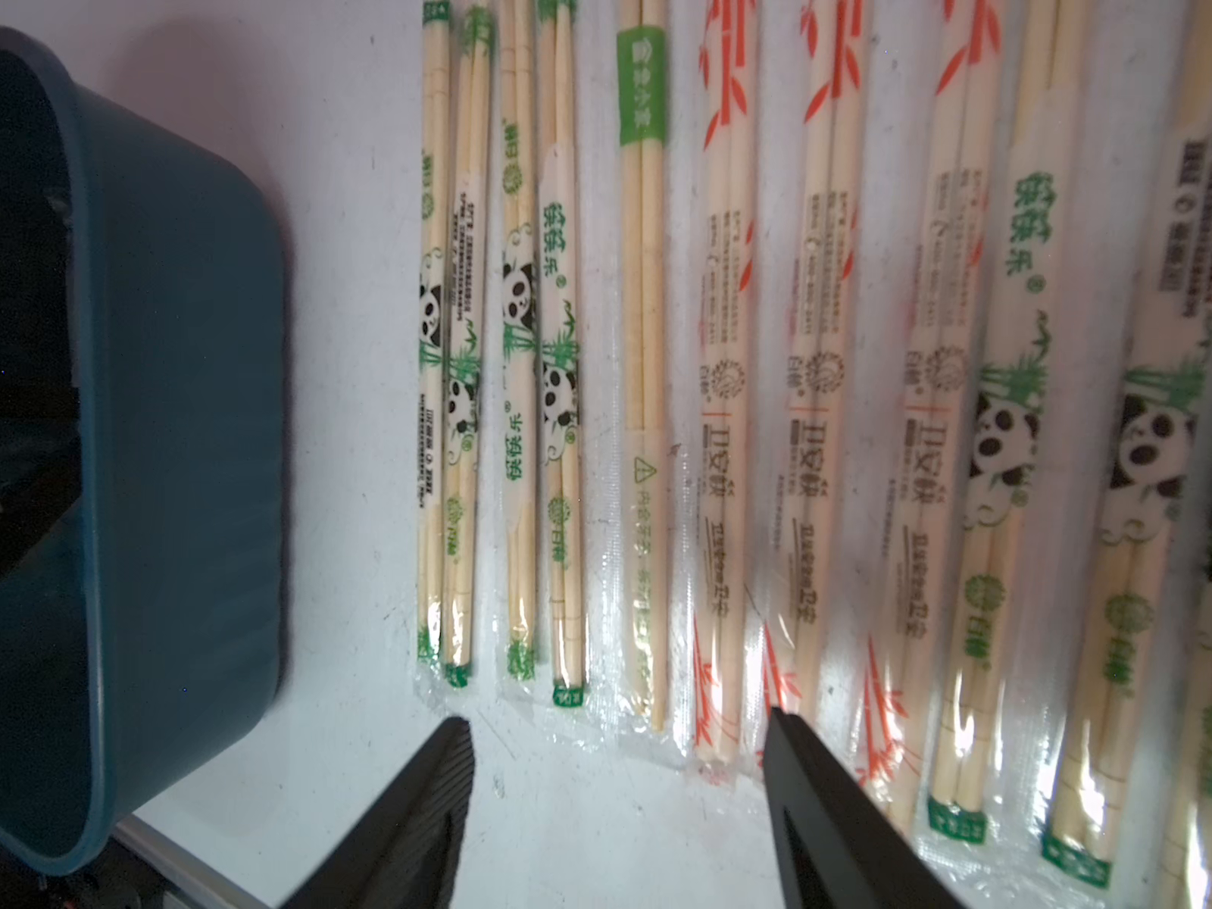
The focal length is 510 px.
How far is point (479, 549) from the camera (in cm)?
17.4
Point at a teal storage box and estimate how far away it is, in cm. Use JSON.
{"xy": [101, 664], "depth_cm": 14.4}
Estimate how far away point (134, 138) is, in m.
0.147
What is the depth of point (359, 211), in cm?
18.1
